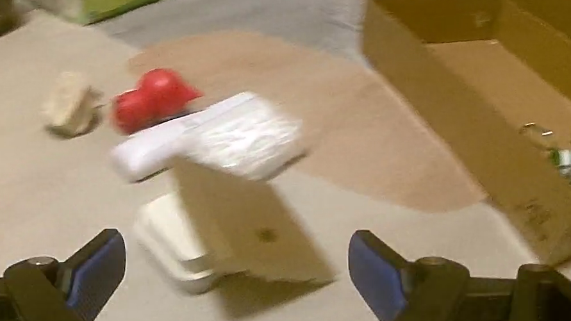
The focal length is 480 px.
(1) Swinging the camera right or left would put the red toy closer to the centre of view. Which is it?
[a] left [b] right
Solution: [a] left
(2) In a per-half count of items, which half's total, left or right, does the red toy add to?
[a] left [b] right
Solution: [a] left
